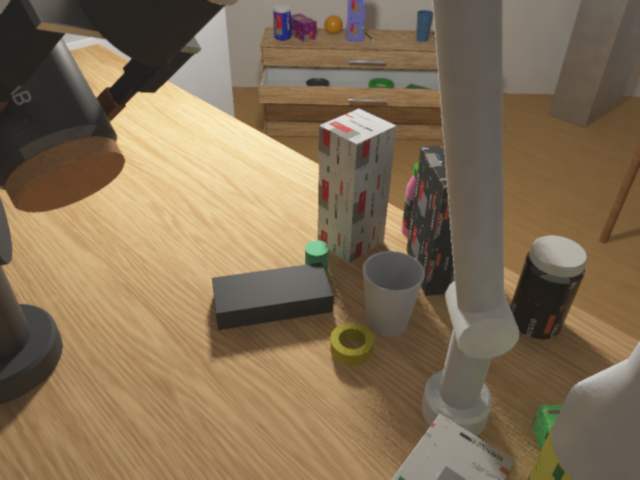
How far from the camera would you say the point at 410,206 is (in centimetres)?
80.2

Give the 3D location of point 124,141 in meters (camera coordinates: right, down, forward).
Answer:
(-0.372, -0.187, 1.056)

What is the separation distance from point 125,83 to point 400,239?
0.521 m

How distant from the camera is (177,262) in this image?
0.784 metres

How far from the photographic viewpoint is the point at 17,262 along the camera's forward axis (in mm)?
780

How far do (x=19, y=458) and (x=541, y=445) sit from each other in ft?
1.710

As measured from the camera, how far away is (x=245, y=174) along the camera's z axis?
0.969 meters

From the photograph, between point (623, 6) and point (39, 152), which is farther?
point (623, 6)

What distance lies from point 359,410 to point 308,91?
1780 millimetres

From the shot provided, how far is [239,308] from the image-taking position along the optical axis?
673mm

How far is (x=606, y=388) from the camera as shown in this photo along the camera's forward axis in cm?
35.7

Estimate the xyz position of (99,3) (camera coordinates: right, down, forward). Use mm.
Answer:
(-117, -125, 294)

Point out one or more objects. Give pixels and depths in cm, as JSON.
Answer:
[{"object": "cylinder", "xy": [317, 253], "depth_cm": 74.0}]

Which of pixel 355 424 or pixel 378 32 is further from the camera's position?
pixel 378 32

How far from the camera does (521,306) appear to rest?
664 mm

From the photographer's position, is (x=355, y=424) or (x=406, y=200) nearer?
(x=355, y=424)

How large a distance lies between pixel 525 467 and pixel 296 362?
0.264 metres

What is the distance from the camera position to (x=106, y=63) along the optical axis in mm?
1362
